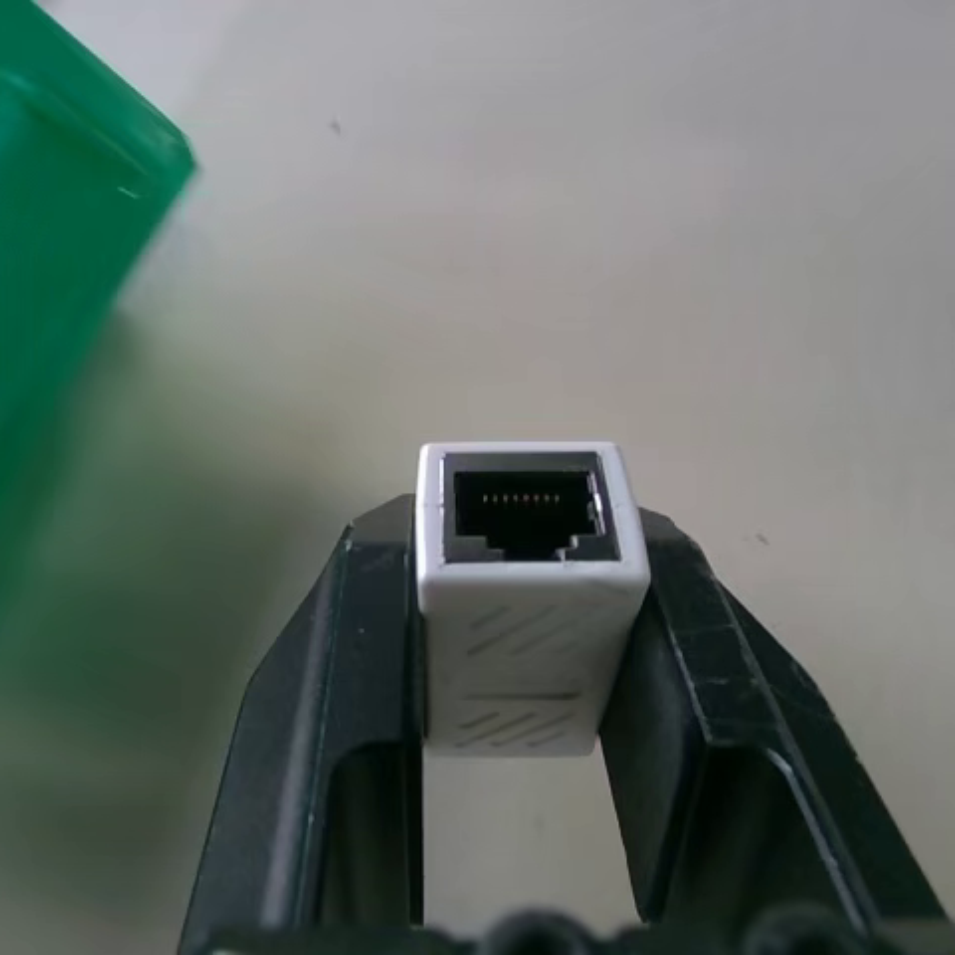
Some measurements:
**Question:** Does the white coupler at (522, 579) have a width larger than 8 mm? Reply YES or NO.
**Answer:** YES

**Question:** Find the distance between the white coupler at (522, 579) and the camera. In millimeters, please.
**Answer:** 68 mm

**Question:** The white coupler at (522, 579): how long? In millimeters, please.
**Answer:** 33 mm

